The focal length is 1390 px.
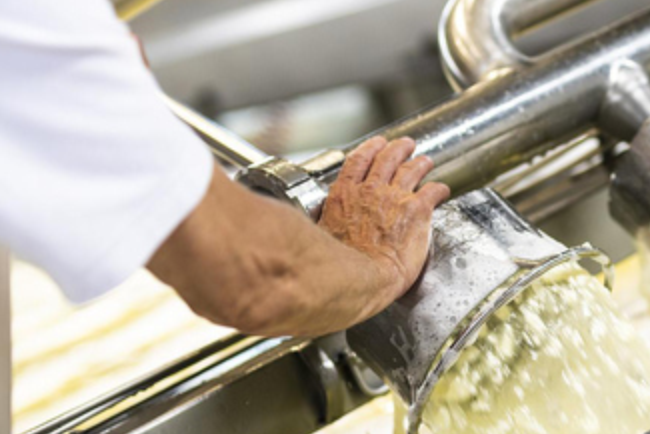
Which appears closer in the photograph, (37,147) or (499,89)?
(37,147)

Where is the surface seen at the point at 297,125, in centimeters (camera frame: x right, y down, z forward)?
(-11, -36, 547)

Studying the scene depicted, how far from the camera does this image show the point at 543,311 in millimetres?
1275

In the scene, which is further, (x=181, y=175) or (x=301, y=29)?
(x=301, y=29)

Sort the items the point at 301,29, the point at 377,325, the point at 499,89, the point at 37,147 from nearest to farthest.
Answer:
the point at 37,147 < the point at 377,325 < the point at 499,89 < the point at 301,29

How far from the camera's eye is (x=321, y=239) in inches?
42.7

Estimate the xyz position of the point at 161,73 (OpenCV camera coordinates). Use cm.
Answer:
(-68, -61, 599)

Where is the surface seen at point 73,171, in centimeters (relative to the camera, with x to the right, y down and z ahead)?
(-15, -3, 86)

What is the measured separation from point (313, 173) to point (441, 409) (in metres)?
0.28

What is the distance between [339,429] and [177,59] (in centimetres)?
418

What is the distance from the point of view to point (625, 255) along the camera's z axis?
192 cm

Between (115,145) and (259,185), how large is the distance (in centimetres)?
53

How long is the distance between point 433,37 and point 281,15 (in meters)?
0.87

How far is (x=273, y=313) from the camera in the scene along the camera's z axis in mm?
1018

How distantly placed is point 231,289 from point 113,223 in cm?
14

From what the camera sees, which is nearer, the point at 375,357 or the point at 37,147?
the point at 37,147

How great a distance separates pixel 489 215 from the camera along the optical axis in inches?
51.9

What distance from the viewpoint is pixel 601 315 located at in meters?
1.29

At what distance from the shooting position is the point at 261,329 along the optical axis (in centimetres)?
104

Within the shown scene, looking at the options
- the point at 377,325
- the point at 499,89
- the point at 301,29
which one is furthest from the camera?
the point at 301,29

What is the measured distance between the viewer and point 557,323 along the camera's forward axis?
4.18 feet

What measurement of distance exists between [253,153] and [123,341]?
2.59 ft

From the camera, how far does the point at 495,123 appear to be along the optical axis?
150 cm
